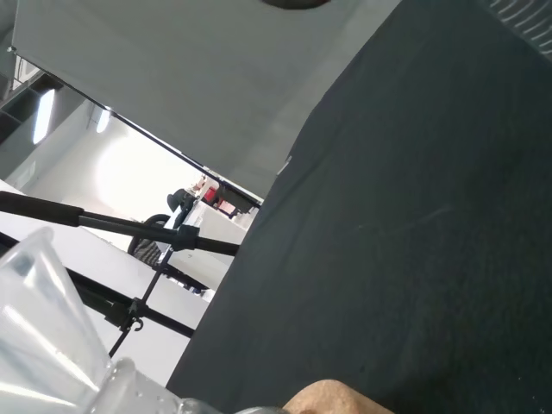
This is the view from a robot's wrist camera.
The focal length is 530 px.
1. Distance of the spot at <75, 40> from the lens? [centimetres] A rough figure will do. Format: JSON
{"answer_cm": 199}
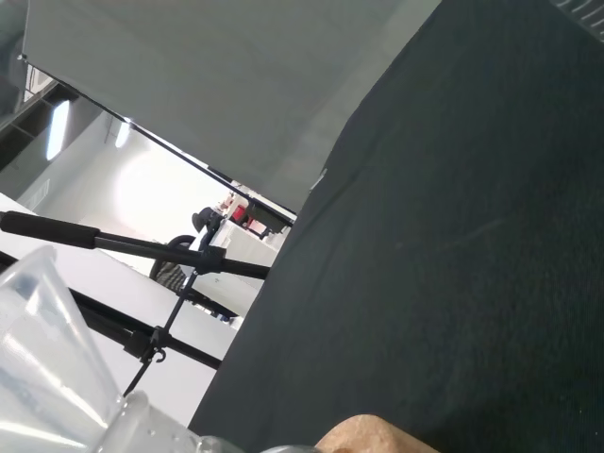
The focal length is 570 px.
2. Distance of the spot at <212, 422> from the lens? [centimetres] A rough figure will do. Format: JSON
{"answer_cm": 53}
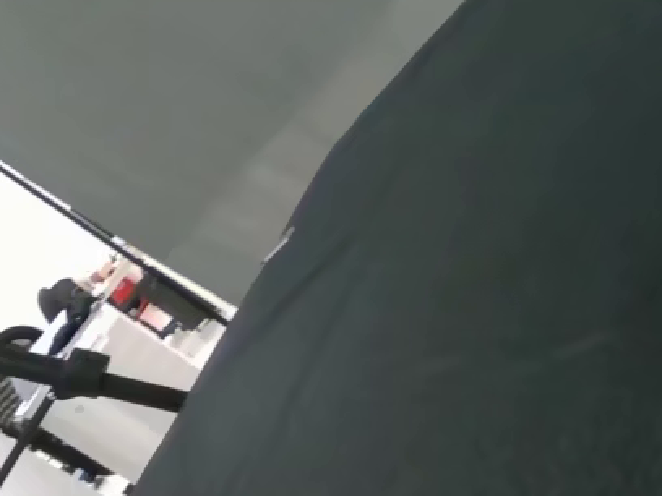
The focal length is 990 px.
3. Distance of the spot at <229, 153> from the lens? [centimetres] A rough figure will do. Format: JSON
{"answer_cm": 199}
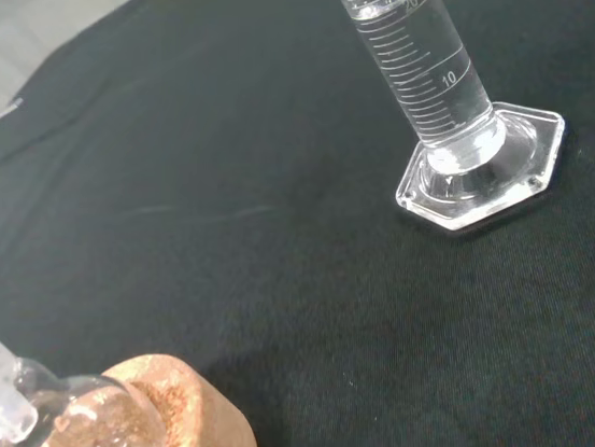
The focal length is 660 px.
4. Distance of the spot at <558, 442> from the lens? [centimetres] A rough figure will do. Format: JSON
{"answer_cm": 16}
